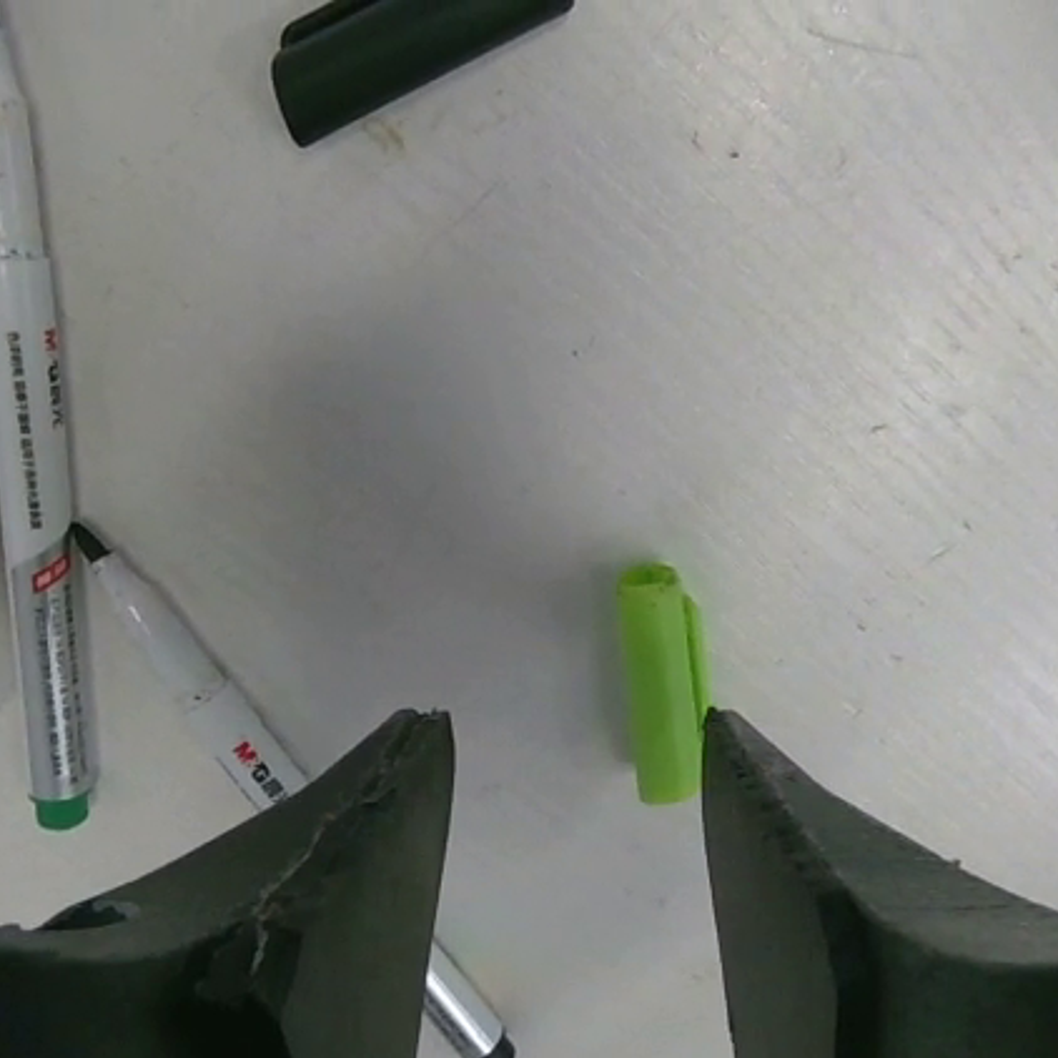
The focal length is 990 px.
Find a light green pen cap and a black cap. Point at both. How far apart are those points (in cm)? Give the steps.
Light green pen cap: at (663, 633), depth ≈ 16.1 cm
Black cap: at (352, 56), depth ≈ 12.7 cm
Gap across the image ≈ 8.8 cm
Depth gap = 16.1 - 12.7 = 3.4 cm
Straight-line distance = √(gap across the image² + depth gap²) = √(8.8² + 3.4²) = 9.4 cm
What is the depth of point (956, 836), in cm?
18.8
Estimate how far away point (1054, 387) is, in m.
0.154
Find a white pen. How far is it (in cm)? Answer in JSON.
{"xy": [11, 251], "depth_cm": 14.0}
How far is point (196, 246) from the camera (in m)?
0.146
